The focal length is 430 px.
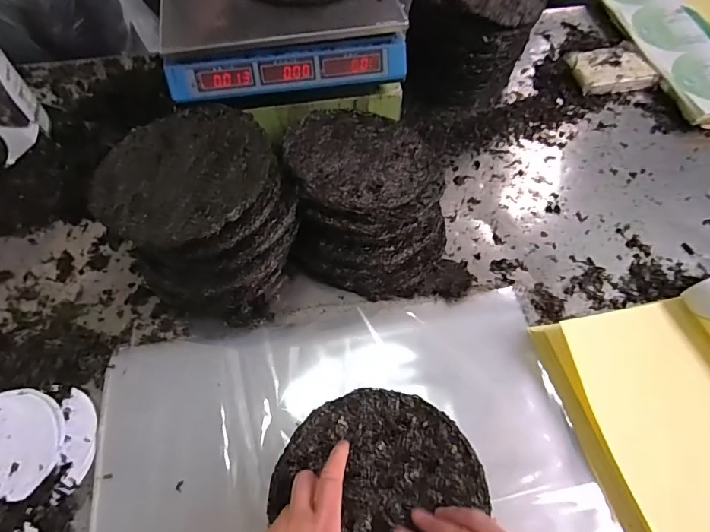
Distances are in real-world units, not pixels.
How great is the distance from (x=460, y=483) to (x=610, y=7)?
3.460 ft

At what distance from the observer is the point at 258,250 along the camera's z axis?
0.513 m

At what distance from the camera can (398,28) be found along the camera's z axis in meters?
0.603

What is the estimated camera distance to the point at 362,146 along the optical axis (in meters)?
0.604

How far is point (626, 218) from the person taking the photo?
672 mm

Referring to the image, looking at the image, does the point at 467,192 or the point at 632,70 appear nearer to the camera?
the point at 467,192

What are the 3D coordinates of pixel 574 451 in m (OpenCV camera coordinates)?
(0.238, 0.202, 0.473)

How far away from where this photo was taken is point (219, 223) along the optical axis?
0.460 metres

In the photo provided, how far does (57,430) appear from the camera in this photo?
0.491 meters

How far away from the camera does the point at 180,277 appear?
1.678ft

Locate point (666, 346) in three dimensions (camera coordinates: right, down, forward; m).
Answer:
(0.400, 0.103, 0.560)

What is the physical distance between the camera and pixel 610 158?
2.459 ft

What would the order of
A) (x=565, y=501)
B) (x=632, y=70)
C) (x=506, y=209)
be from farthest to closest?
1. (x=632, y=70)
2. (x=506, y=209)
3. (x=565, y=501)

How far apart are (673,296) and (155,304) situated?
696 mm

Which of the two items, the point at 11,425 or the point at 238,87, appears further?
the point at 238,87

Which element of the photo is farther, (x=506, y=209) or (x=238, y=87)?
(x=506, y=209)

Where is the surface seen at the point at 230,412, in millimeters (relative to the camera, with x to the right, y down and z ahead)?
(-139, 163, 484)

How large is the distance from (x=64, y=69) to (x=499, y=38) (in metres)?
0.832

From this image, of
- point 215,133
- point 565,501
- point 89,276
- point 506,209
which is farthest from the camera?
point 506,209

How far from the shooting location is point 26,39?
82.5 centimetres

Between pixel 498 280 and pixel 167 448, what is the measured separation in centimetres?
46.5

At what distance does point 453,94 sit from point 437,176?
284 mm

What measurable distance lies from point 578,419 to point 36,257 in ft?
2.455
